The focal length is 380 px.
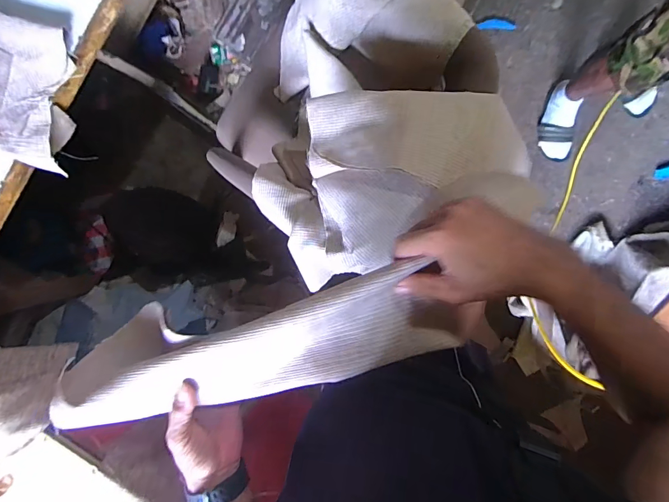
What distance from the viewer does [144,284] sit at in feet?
4.894

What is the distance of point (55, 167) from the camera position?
0.766 metres

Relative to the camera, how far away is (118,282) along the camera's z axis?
4.928ft

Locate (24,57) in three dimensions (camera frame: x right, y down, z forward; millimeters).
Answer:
(-560, -350, 694)

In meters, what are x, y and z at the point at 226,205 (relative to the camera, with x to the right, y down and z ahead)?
(-0.418, -0.176, 1.481)

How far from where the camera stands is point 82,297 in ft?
4.692

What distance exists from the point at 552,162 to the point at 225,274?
127.9 centimetres

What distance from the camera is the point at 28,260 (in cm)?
145.6

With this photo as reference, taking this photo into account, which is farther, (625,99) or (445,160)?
(625,99)

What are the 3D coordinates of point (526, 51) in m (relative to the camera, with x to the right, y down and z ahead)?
(0.650, -0.674, 1.302)

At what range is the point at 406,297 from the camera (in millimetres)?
400

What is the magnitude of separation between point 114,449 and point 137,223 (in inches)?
32.15

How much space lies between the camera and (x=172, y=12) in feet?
4.756

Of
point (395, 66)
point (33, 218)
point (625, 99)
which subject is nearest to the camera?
point (395, 66)

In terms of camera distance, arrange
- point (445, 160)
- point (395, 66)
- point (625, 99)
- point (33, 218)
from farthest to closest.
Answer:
point (33, 218) > point (625, 99) > point (395, 66) > point (445, 160)

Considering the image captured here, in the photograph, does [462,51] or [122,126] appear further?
[122,126]

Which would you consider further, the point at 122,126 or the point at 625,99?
the point at 122,126

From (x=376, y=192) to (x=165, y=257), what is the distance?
108.2 cm

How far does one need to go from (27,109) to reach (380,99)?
25.85 inches

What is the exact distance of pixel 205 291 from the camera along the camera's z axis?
154.0 cm

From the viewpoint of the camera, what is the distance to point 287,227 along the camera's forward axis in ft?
2.516

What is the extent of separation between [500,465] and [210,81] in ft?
5.047

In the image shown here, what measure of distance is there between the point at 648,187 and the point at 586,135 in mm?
296
